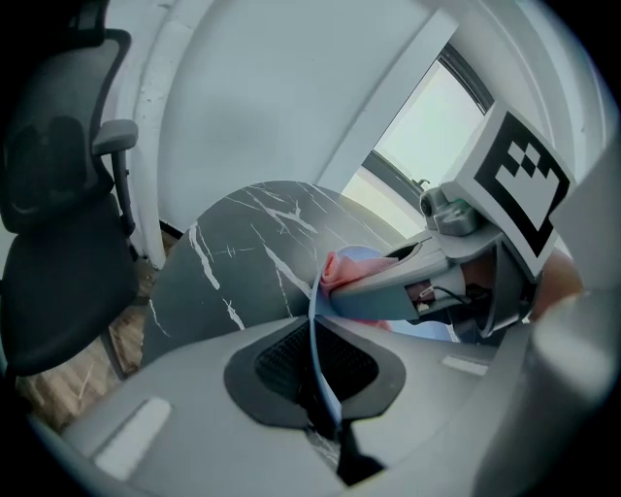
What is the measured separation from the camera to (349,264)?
13.2 centimetres

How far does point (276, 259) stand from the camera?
0.152m

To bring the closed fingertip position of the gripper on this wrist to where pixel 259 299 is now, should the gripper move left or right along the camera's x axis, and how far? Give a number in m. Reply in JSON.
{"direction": "left", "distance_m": 0.048}

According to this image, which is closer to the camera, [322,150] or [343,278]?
[343,278]

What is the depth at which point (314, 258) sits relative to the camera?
18.5 centimetres

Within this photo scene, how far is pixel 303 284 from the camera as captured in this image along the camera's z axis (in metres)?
0.146

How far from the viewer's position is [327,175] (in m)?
0.471

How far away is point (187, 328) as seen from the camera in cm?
7.1

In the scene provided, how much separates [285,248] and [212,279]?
89mm

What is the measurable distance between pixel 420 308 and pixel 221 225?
19.1 cm

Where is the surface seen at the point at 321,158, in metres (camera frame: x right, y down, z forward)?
(0.044, -0.290, 0.450)

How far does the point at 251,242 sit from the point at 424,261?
153mm

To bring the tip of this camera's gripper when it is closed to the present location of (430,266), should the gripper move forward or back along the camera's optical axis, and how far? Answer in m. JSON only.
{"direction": "back", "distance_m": 0.042}

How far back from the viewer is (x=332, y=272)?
134 mm

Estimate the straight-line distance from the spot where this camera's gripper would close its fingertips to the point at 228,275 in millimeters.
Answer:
80

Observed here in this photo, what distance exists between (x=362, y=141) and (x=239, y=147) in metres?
0.421

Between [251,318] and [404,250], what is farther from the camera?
[404,250]

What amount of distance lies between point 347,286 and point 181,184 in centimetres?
81.7

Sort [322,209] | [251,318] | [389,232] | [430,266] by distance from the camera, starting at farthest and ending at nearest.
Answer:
1. [389,232]
2. [322,209]
3. [251,318]
4. [430,266]

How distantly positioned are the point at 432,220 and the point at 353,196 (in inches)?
31.51

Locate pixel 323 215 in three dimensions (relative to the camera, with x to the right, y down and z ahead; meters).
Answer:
(0.031, -0.062, 0.296)

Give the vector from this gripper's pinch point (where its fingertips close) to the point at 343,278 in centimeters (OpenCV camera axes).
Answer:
(2.4, -2.3, 1.8)

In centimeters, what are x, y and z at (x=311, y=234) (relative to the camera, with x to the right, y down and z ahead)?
(0.5, -1.6, 22.3)

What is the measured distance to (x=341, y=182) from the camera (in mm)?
483

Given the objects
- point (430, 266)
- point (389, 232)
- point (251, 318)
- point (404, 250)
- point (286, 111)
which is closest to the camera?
point (430, 266)

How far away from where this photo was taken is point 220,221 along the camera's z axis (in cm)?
14.9

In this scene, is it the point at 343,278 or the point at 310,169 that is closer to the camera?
the point at 343,278
